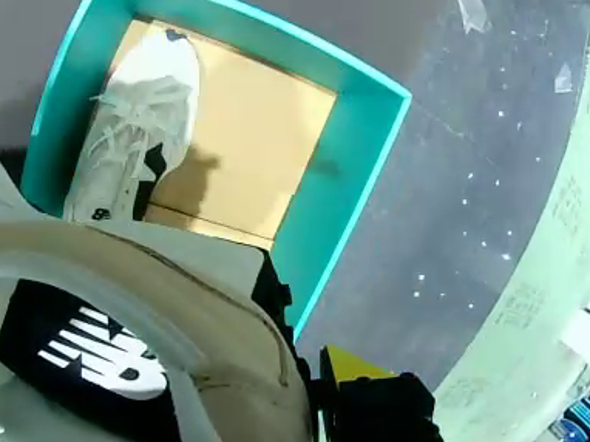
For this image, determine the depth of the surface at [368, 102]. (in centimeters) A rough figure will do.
33
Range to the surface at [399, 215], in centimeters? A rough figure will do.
145
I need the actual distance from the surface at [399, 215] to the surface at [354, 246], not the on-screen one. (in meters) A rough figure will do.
0.25
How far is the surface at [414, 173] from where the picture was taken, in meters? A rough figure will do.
1.39
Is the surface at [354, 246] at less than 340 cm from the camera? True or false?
true
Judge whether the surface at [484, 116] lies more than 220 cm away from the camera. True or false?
false
